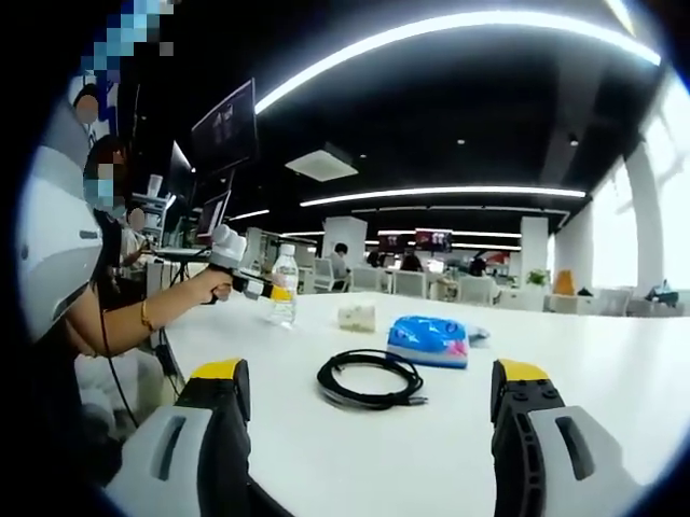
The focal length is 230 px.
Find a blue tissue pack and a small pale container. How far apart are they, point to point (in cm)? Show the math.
Blue tissue pack: pixel (428, 337), depth ~ 34.9 cm
Small pale container: pixel (357, 316), depth ~ 50.2 cm
Offset across the image ~ 11.9 cm
Depth offset = 50.2 - 34.9 = 15.3 cm
Total distance = sqrt(offset across the image**2 + depth offset**2) = sqrt(11.9**2 + 15.3**2) = 19.4 cm
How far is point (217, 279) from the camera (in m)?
0.363
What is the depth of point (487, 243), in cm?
462.8
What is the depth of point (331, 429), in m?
0.161
